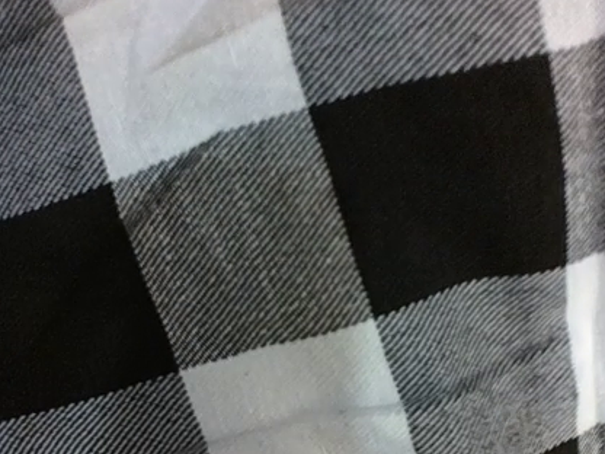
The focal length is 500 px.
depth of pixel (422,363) About 8.4 cm
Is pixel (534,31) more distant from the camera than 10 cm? No
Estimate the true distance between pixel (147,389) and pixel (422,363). About 5.0 cm
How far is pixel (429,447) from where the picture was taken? About 8.5 cm
